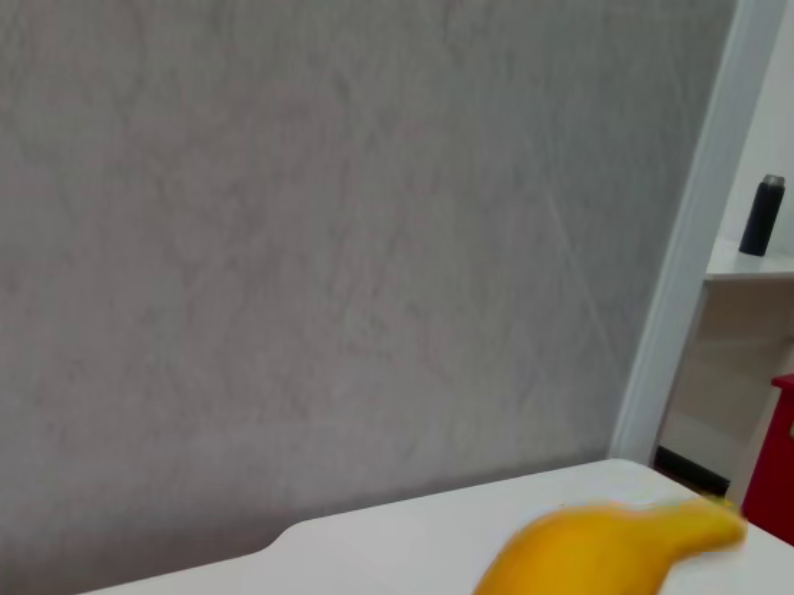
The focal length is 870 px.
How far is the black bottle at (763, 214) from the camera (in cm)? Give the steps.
Actual size ≈ 13.4 cm
Opposite edges: (751, 254), (775, 175)
Size in the image = sqrt((775 - 751)^2 + (254 - 175)^2) = 83 px
Distance from the camera = focal length * actual size / size in the image = 870 * 13.4 / 83 = 140.5 cm
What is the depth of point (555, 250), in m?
0.68
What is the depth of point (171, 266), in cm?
50.5
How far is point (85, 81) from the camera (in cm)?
44.1
